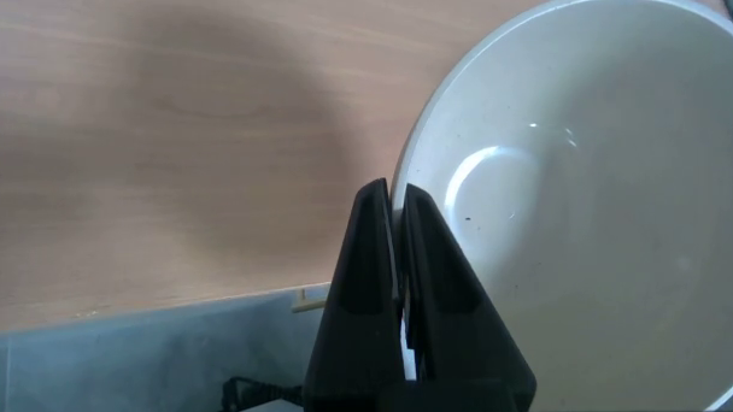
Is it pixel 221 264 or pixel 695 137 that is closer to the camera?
pixel 695 137

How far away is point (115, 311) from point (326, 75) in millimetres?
182

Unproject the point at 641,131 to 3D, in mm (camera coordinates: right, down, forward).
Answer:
(109, -29, 156)

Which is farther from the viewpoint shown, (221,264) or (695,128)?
(221,264)

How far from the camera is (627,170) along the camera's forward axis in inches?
6.45

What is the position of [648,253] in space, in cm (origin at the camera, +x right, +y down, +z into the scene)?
(11.6, 2.0, 16.1)

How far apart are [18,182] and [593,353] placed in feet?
0.813

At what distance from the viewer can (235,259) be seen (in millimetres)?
200

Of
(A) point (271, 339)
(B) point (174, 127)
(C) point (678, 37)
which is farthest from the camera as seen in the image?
(A) point (271, 339)

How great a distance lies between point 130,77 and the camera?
0.201m

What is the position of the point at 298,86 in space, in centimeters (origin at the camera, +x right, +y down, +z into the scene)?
(-4.3, -7.5, 24.8)

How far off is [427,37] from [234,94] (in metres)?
0.173

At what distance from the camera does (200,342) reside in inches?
34.05

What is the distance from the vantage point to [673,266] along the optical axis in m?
0.155

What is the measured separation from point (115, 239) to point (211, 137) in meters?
0.070

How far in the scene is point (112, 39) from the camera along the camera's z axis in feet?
0.662

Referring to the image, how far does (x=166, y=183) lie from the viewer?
0.638 ft

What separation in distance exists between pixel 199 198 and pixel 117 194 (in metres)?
0.036

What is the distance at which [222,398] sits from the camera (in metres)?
0.859

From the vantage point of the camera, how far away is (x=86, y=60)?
0.193 meters

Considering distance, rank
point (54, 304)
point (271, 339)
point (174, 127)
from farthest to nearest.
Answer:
point (271, 339), point (174, 127), point (54, 304)

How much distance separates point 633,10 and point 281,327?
0.955 m

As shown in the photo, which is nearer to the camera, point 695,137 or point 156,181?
point 695,137
